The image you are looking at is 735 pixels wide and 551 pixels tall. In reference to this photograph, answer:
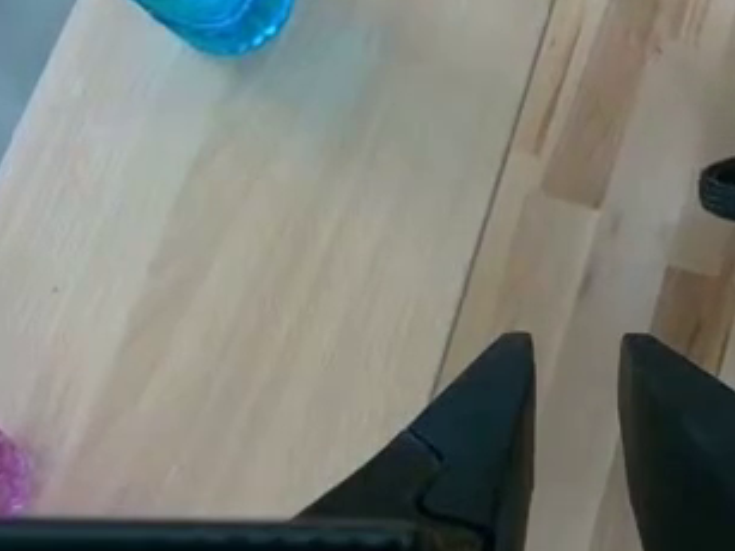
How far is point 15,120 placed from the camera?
1.521 meters

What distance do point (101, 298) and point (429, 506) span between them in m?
0.280

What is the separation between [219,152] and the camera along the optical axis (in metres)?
0.324

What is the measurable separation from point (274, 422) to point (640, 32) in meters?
0.321

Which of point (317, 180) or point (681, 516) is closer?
point (681, 516)

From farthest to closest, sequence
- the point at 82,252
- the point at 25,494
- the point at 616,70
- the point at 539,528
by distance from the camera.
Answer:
1. the point at 616,70
2. the point at 539,528
3. the point at 82,252
4. the point at 25,494

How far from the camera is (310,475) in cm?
29.1

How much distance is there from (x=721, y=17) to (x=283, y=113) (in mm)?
290

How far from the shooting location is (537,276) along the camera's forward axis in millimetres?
433

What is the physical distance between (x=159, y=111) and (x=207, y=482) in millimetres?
148

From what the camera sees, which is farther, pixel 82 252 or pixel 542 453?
pixel 542 453

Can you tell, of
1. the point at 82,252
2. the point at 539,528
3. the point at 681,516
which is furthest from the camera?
the point at 539,528

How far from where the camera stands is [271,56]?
32.8 cm

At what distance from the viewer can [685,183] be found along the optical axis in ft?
1.393

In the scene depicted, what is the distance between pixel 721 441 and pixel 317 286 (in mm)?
242

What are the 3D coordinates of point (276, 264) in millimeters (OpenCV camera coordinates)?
(-33, -5, 310)

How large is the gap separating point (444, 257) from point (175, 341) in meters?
0.106

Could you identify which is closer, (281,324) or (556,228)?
(281,324)

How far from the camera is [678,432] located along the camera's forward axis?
7.3 cm

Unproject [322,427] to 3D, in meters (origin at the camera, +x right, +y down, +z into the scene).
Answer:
(-0.015, 0.055, 0.294)

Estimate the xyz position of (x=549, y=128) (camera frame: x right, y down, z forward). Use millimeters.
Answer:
(108, -88, 449)

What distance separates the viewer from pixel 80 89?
1.126ft

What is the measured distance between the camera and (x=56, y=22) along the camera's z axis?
1.546m
